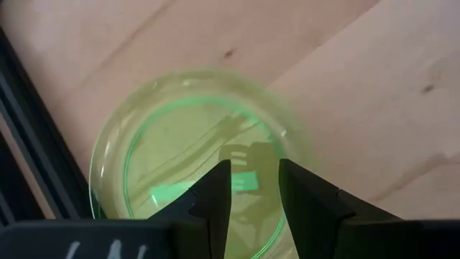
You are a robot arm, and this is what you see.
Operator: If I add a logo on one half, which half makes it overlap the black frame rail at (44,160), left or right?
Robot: left
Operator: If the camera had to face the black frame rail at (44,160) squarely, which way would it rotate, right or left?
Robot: left
